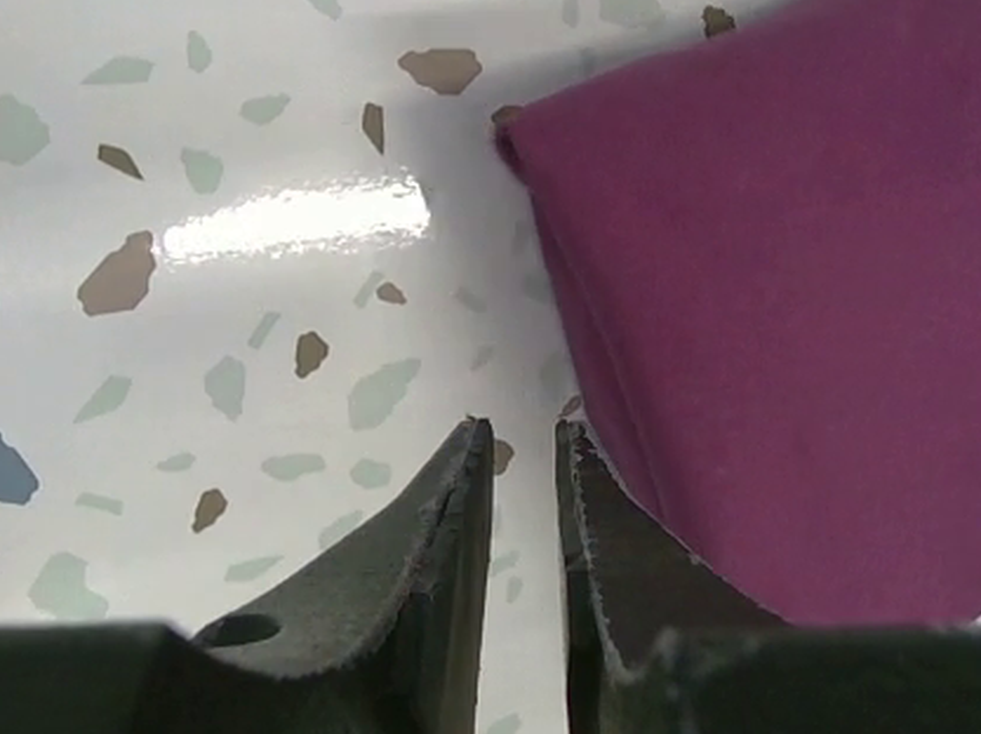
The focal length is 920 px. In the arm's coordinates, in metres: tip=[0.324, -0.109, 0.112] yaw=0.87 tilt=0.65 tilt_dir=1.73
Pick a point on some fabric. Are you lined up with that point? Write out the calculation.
Fabric: pixel (921, 250)
Spot straight below the gripper: (364, 249)
Offset right in the picture ≈ 0.133 m
Offset up in the picture ≈ -0.002 m
Picture right, in the arm's axes = (cos(yaw), sin(yaw)) = (cos(0.87), sin(0.87)) = (0.645, 0.764)
Picture up, in the arm's axes = (-sin(yaw), cos(yaw)) = (-0.764, 0.645)
Move = offset right × picture right + offset up × picture up = 0.133 × (0.645, 0.764) + (-0.002) × (-0.764, 0.645) = (0.087, 0.100) m
Goal = tip + move = (0.324, -0.109) + (0.087, 0.100) = (0.411, -0.009) m
Length of the move = √(0.087² + 0.100²) = 0.133 m
Lined up (within 0.02 m)? 0.133 ≥ 0.02, so no
